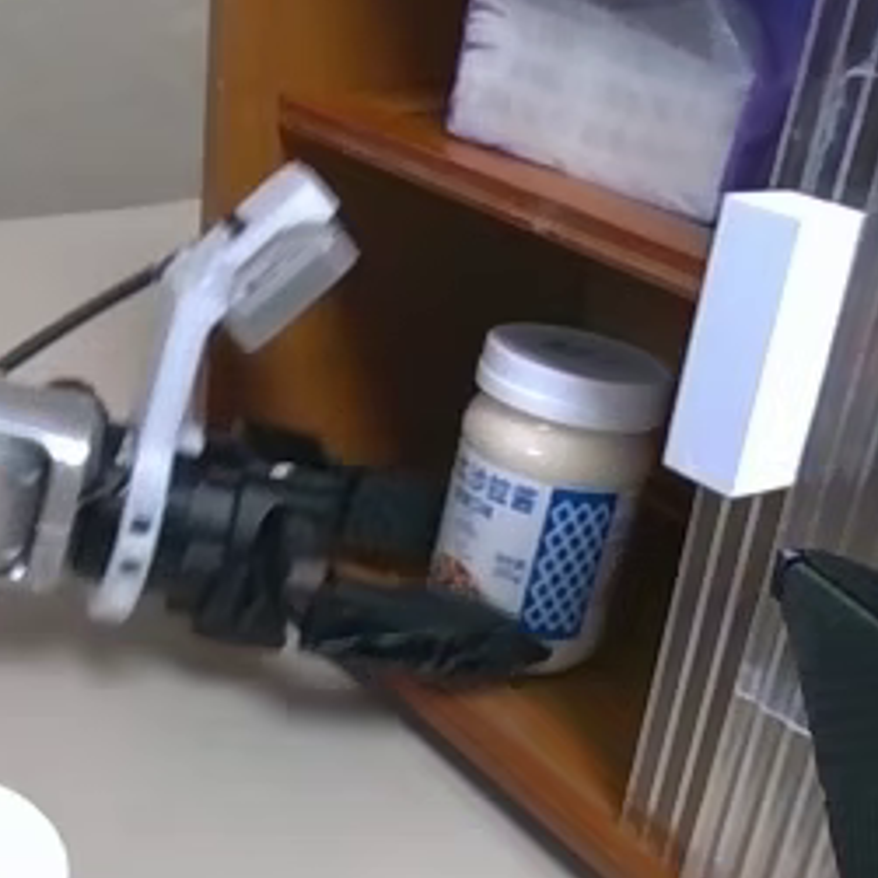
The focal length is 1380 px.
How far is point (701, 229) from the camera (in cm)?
31.3
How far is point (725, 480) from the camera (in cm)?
26.4
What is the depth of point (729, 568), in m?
0.295
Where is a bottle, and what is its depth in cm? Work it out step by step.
Position in the image: (571, 407)
Edges: (456, 471), (632, 520)
Size in pixels = √((632 − 456)² + (520 − 471)²) = 183 px
Physical size ≈ 5.1 cm
Distance from the camera = focal length × physical size / size in pixels = 1380 × 5.1 / 183 = 38.5 cm
